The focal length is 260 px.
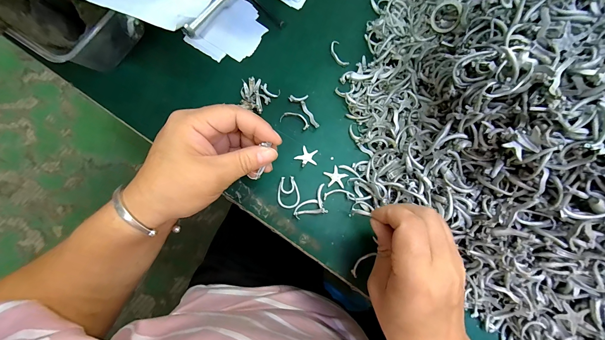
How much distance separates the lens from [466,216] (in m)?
0.231

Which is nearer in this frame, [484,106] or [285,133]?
[484,106]

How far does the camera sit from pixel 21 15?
0.224 m

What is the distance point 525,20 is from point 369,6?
0.161 metres

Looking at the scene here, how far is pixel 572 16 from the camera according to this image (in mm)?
192

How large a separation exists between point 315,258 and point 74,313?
20.2cm

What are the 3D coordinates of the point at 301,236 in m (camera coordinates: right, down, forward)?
(-0.001, 0.068, 0.264)

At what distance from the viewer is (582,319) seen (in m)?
0.212

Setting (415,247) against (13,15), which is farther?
(13,15)

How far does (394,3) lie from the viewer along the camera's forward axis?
299 millimetres

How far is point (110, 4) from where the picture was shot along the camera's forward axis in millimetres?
197

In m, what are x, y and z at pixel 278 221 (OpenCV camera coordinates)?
(-0.024, 0.053, 0.267)

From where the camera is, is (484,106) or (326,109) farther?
(326,109)

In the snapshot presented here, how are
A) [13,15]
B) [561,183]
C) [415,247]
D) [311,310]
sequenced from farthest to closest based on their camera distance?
[311,310] → [13,15] → [561,183] → [415,247]

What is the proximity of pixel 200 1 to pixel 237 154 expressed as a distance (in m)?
0.122

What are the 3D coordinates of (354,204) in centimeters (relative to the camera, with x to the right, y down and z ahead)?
(5.3, 3.6, 26.8)

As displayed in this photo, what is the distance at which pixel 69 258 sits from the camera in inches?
7.43

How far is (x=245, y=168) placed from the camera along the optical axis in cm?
20.3

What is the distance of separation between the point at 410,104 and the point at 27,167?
1415 millimetres

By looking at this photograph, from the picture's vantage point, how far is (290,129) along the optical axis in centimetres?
28.3

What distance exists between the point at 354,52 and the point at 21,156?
4.658 ft

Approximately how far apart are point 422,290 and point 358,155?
0.146 metres

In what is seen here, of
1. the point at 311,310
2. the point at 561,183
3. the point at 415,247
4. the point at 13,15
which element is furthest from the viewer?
the point at 311,310
